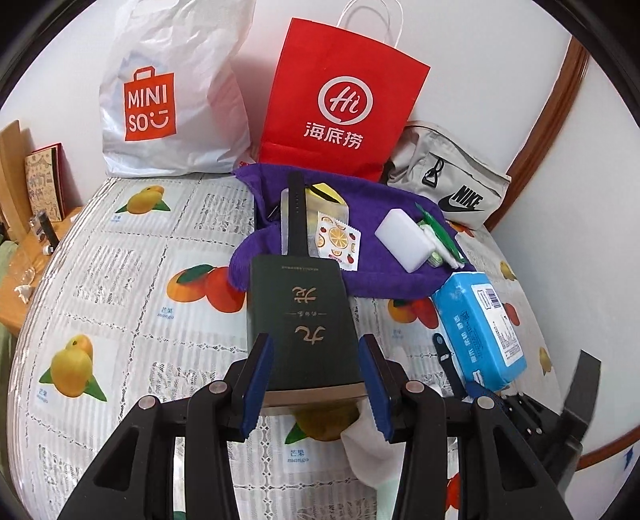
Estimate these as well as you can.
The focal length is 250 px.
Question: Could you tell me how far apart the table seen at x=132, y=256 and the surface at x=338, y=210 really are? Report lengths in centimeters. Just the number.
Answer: 25.8

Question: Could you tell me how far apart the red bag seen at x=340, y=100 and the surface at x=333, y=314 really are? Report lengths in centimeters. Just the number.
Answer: 32.3

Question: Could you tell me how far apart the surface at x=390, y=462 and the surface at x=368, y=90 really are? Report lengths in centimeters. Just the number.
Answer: 47.0

